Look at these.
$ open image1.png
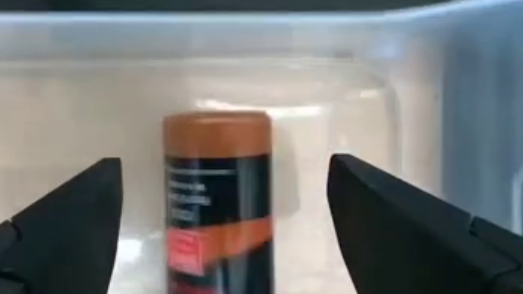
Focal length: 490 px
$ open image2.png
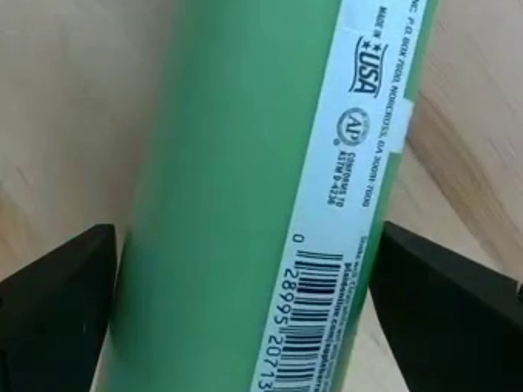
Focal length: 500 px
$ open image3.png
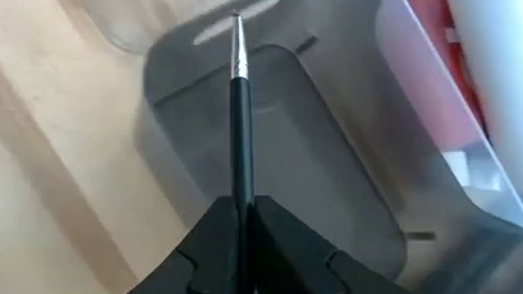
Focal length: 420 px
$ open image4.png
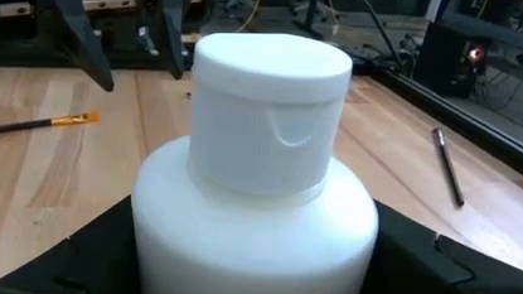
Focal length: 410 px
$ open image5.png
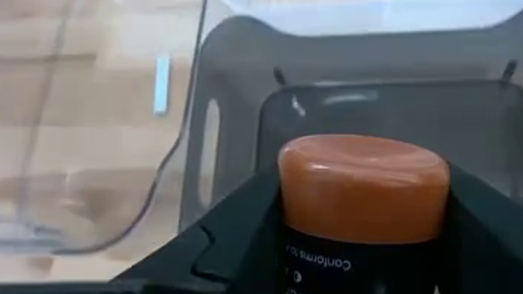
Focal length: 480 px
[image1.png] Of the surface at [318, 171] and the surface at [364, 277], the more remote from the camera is the surface at [318, 171].
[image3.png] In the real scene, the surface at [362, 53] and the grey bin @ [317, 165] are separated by 7.5 centimeters, point to point.
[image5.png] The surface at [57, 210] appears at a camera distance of 35.0 centimeters.
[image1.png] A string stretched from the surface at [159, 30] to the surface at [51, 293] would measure 11.0 centimeters.
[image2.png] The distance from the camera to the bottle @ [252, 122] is 7.8 centimeters.
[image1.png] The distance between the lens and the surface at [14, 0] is 13.9 centimeters.
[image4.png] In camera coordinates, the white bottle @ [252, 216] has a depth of 7.4 centimeters.
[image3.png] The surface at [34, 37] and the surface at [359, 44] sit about 18.3 centimeters from each other.
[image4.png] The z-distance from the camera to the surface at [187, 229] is 7.2 centimeters.
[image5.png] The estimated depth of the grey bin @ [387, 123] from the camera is 30.2 centimeters.
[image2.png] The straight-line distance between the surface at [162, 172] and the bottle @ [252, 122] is 1.9 centimeters.
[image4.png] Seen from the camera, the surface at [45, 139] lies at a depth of 33.5 centimeters.
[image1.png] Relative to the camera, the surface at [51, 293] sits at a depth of 6.4 centimeters.
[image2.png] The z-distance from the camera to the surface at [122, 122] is 12.5 centimeters.
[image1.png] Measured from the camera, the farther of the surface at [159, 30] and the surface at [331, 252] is the surface at [331, 252].
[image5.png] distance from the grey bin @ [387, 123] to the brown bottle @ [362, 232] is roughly 22.9 centimeters
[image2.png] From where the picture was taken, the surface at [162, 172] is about 8.5 centimeters away.
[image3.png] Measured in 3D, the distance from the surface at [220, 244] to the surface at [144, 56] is 18.7 centimeters.
